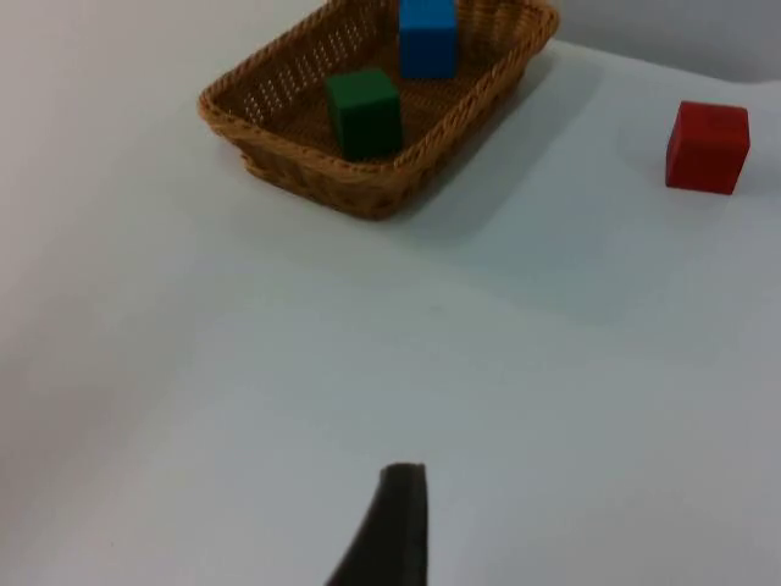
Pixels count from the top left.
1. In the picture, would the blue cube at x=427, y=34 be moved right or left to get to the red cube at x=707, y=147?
right
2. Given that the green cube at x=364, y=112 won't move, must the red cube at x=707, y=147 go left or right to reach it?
left
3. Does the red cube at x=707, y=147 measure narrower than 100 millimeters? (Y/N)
Y
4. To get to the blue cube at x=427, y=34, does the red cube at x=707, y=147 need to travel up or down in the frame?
up
